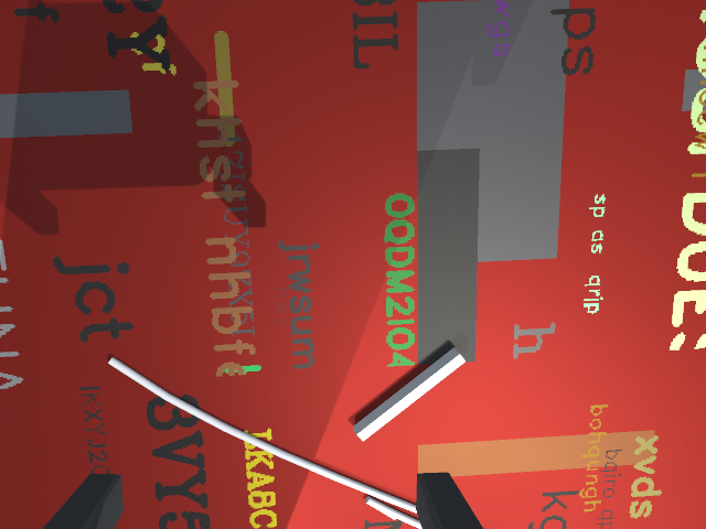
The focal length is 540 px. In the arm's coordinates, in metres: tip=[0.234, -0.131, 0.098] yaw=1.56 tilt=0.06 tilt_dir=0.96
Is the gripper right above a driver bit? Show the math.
Driver bit: pixel (408, 393)
Where the gripper would land: (274, 348)
Error right in the picture ≈ 0.061 m
Error up in the picture ≈ -0.021 m
Picture right, in the arm's axes = (cos(yaw), sin(yaw)) = (cos(1.56), sin(1.56)) = (0.011, 1.000)
Picture up, in the arm's axes = (-sin(yaw), cos(yaw)) = (-1.000, 0.011)
Move = error right × picture right + error up × picture up = 0.061 × (0.011, 1.000) + (-0.021) × (-1.000, 0.011) = (0.022, 0.061) m
New position = tip + move = (0.234, -0.131) + (0.022, 0.061) = (0.256, -0.070) m
Length of the move = √(0.022² + 0.061²) = 0.065 m
Lined up (within 0.02 m)? 0.065 ≥ 0.02, so no
